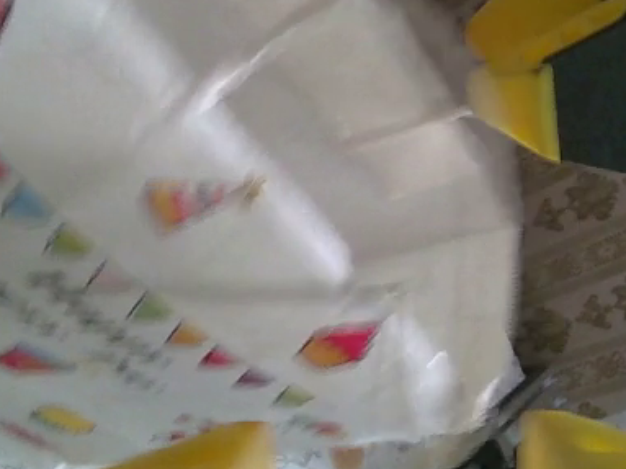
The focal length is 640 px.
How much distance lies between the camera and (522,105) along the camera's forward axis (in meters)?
0.203

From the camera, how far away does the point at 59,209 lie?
18.7 cm

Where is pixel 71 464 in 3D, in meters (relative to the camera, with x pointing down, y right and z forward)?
(0.118, -0.123, 0.345)

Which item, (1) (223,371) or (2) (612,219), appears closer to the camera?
(1) (223,371)

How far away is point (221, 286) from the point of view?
200 mm

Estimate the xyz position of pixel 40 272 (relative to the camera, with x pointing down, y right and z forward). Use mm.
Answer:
(11, -82, 204)

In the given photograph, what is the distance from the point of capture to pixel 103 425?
11.37 inches

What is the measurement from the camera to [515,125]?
0.210 metres

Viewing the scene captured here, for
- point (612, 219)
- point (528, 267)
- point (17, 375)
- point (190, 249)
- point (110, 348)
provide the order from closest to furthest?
1. point (190, 249)
2. point (110, 348)
3. point (17, 375)
4. point (612, 219)
5. point (528, 267)

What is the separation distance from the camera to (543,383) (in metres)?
0.824

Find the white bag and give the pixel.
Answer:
(152, 147)

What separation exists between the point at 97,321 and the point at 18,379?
68 millimetres

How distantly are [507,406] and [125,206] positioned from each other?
2.181ft

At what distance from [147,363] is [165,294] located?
4.5 centimetres

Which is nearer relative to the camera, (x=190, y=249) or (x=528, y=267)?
(x=190, y=249)

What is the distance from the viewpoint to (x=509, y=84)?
202 mm

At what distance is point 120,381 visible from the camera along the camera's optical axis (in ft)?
0.824
